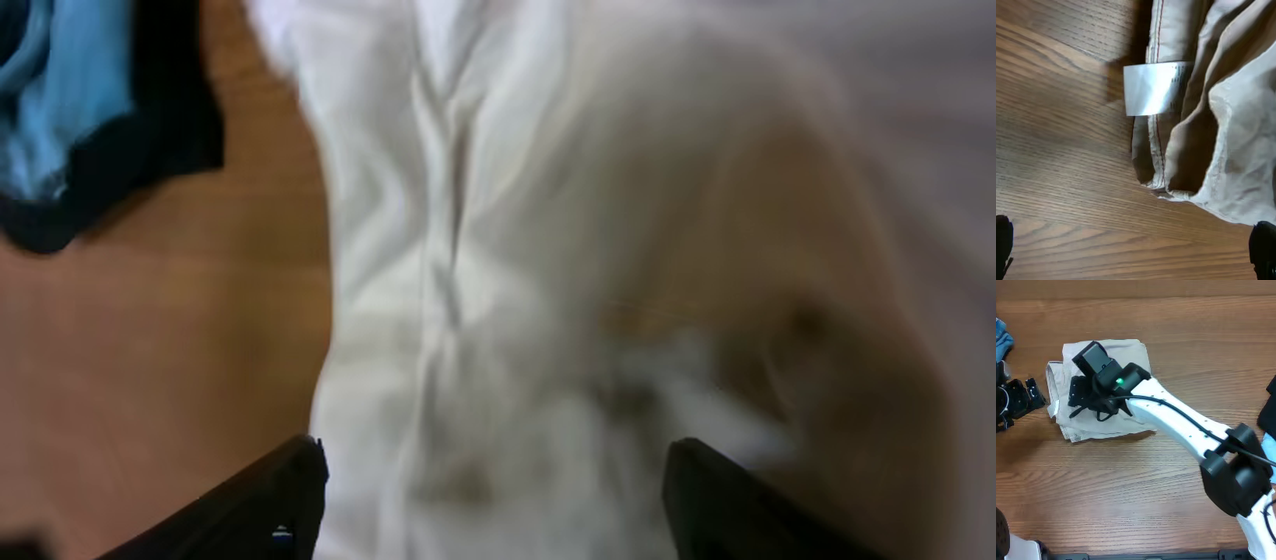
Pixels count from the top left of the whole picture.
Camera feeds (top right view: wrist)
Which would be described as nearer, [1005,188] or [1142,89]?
[1142,89]

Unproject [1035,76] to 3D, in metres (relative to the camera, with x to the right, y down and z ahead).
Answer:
(-0.080, -0.050, 0.200)

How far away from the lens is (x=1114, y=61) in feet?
0.706

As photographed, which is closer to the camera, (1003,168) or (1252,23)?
(1252,23)

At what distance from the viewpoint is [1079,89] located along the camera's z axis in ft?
0.701

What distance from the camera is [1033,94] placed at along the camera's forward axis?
0.667 feet

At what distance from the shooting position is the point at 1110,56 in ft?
0.698

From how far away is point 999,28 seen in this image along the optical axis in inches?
7.11

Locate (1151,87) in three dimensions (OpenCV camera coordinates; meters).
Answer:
(0.012, -0.040, 0.195)

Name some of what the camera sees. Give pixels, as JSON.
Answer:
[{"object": "label", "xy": [1155, 88]}]

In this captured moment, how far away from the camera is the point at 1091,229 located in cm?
26.7

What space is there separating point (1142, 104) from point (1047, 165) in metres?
0.103

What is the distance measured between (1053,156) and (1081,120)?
0.134ft

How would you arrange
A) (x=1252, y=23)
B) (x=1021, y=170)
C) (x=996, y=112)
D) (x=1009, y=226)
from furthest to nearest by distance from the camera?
(x=1021, y=170), (x=996, y=112), (x=1252, y=23), (x=1009, y=226)

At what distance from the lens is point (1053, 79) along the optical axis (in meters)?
0.204

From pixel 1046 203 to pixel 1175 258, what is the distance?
0.185 meters

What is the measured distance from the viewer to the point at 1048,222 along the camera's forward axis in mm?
248

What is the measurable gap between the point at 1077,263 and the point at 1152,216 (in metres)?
0.098
